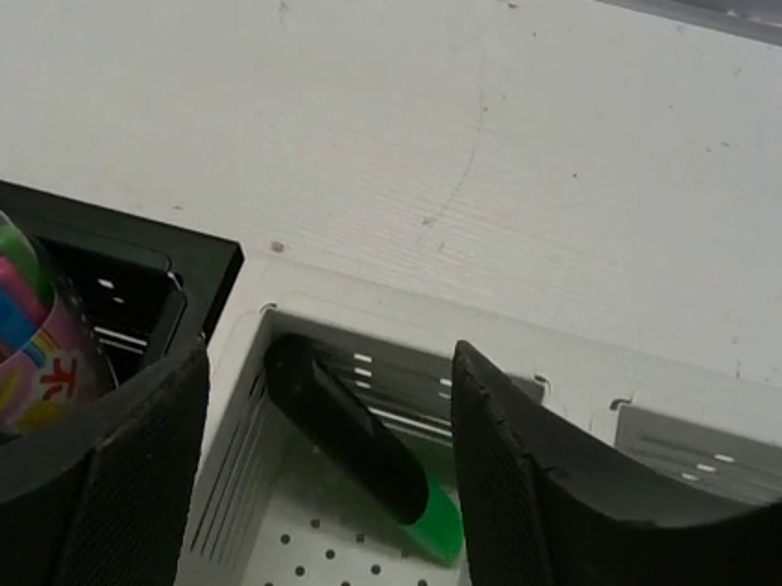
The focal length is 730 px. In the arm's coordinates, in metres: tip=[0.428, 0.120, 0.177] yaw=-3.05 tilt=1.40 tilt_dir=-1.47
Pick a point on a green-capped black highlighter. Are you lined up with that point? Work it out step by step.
Green-capped black highlighter: at (326, 411)
Going straight down, the gripper lands at: (338, 455)
Error right in the image ≈ -0.004 m
Error up in the image ≈ 0.009 m
Image right, in the arm's axes = (cos(yaw), sin(yaw)) = (cos(-3.05), sin(-3.05)) = (-0.996, -0.091)
Image up, in the arm's axes = (-sin(yaw), cos(yaw)) = (0.091, -0.996)
Move = error right × image right + error up × image up = -0.004 × (-0.996, -0.091) + 0.009 × (0.091, -0.996) = (0.005, -0.009) m
Target = tip + move = (0.428, 0.120) + (0.005, -0.009) = (0.433, 0.111) m
Length of the move = √(0.005² + (-0.009)²) = 0.010 m
Lined up (within 0.02 m)? 0.010 < 0.02, so yes
